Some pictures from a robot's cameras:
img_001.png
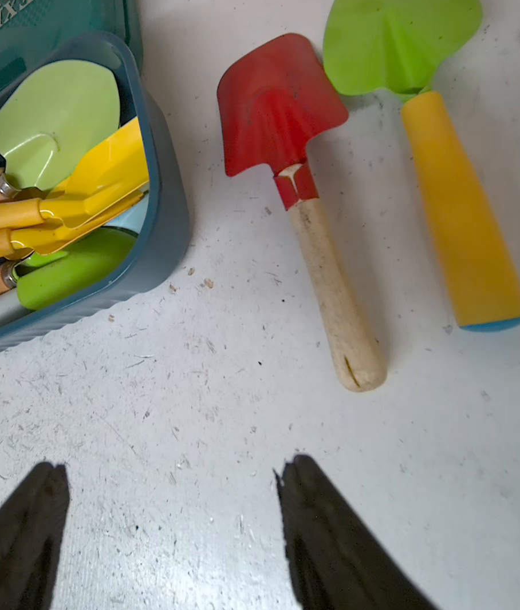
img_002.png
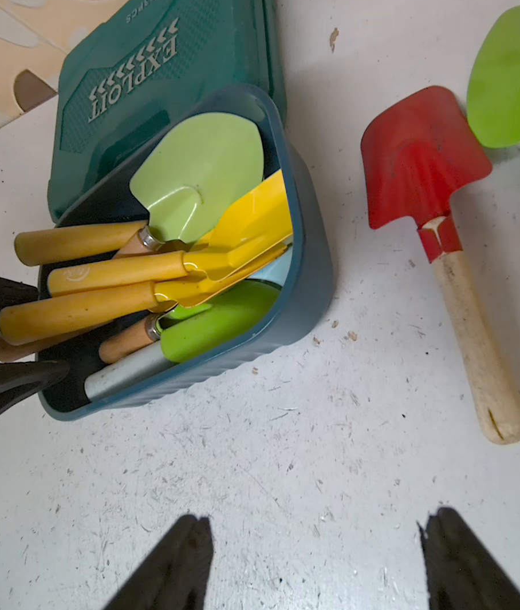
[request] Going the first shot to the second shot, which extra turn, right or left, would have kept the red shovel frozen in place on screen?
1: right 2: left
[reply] 1
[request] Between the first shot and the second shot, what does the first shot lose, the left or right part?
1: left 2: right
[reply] 1
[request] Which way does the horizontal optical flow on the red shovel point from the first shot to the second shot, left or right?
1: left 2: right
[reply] 2
